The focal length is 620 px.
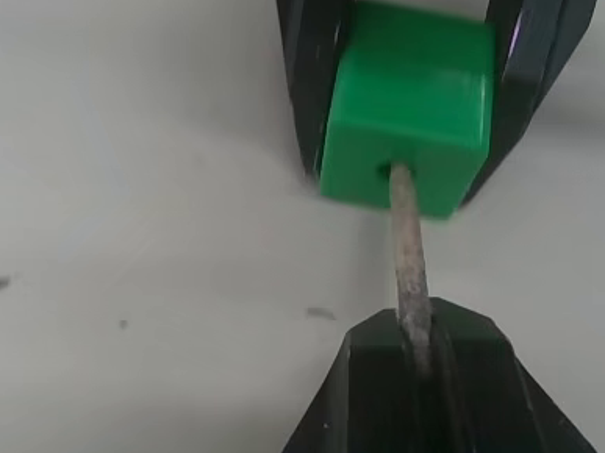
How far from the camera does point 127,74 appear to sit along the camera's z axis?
0.137m

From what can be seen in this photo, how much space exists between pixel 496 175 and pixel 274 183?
4.6 centimetres

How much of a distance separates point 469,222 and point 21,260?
85 mm

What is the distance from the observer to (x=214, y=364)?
0.347 feet

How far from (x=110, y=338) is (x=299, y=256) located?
0.119ft

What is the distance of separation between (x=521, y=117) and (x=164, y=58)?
7.7 cm

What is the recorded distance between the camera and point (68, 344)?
10.7 centimetres

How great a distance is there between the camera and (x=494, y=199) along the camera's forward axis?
0.125 m

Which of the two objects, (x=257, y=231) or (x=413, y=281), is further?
(x=257, y=231)

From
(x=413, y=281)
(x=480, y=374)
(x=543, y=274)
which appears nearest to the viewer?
(x=480, y=374)

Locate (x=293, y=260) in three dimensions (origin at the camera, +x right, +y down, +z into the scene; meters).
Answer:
(-0.002, 0.006, 0.116)

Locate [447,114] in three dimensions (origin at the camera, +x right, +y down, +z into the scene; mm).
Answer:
(24, -19, 102)

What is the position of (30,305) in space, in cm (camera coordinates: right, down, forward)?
(-4.7, 1.4, 11.1)

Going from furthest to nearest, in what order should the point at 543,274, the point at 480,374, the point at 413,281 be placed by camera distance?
the point at 543,274 → the point at 413,281 → the point at 480,374

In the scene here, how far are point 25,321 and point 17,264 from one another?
1.1cm

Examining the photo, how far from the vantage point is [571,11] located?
104 millimetres

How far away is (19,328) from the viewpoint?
109 millimetres

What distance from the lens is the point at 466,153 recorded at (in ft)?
0.334

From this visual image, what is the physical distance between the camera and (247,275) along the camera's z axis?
0.114 metres

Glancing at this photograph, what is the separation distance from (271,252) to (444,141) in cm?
3.8

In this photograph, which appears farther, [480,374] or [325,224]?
[325,224]

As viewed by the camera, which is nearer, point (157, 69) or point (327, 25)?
point (327, 25)

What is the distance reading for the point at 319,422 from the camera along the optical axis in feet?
0.231
